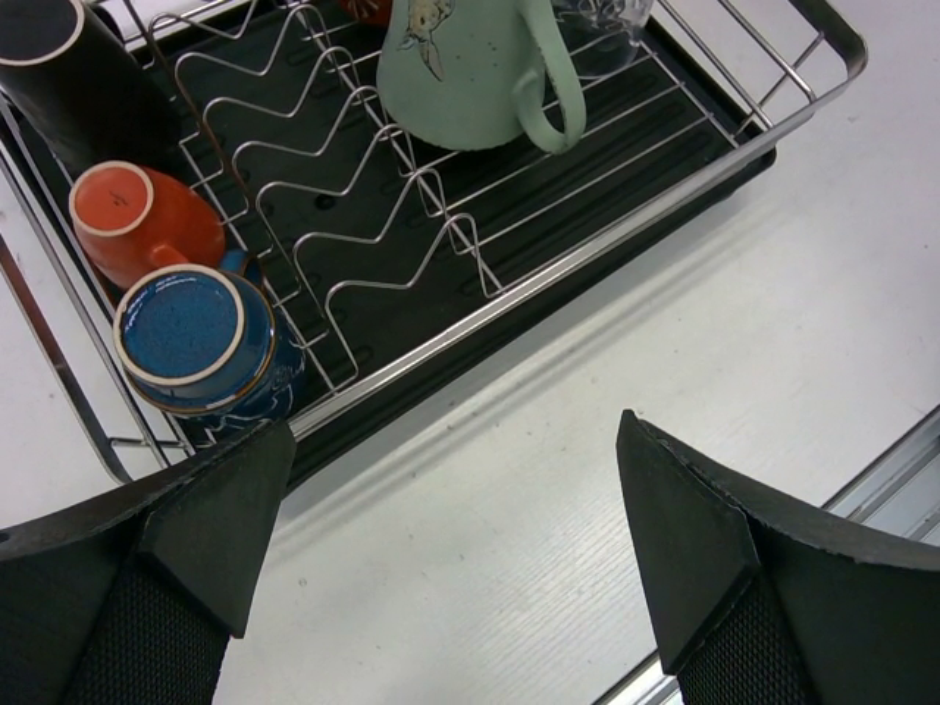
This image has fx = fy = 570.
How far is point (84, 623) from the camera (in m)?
0.070
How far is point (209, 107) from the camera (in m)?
0.376
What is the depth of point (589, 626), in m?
0.334
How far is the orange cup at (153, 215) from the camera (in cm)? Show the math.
Actual size ≈ 6.2 cm
Edge pixels: (77, 235), (205, 202)
Apparent size = √((205 - 77)² + (235 - 202)²) = 132 px
Distance from the camera = focal length · actual size / apparent size = 570 · 6.2 / 132 = 26.8 cm
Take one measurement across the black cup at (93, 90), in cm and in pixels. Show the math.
Actual size ≈ 6.1 cm
Edge pixels: (40, 134), (132, 59)
Apparent size = √((132 - 40)² + (134 - 59)²) = 119 px
